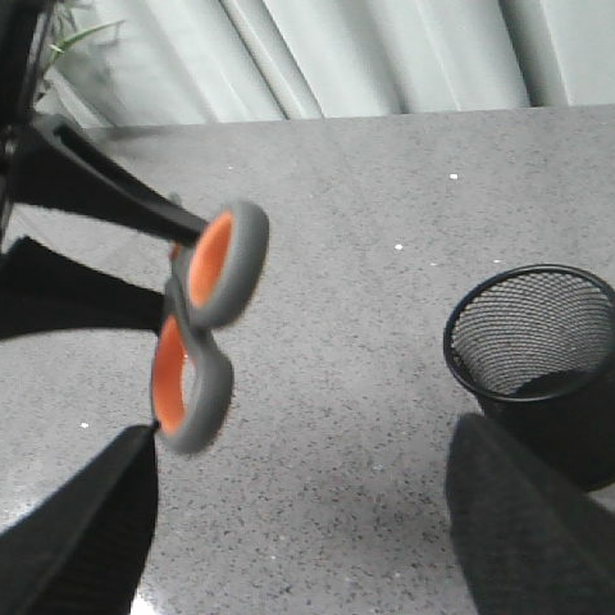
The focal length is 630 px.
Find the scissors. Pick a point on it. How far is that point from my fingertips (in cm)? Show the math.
Where the fingertips would meet: at (309, 464), depth: about 11.7 cm
Scissors: at (217, 272), depth: about 18.4 cm
Ahead = object depth - fingertip depth = 18.4 - 11.7 = 6.7 cm
Right of the fingertips: about -2.7 cm
Down from the fingertips: about -3.8 cm
Distance = sqrt(ahead^2 + right^2 + down^2) = sqrt(6.7^2 + (-2.7)^2 + (-3.8)^2) = 8.2 cm
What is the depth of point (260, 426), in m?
0.49
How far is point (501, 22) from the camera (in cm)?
57.5
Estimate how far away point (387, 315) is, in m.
0.51
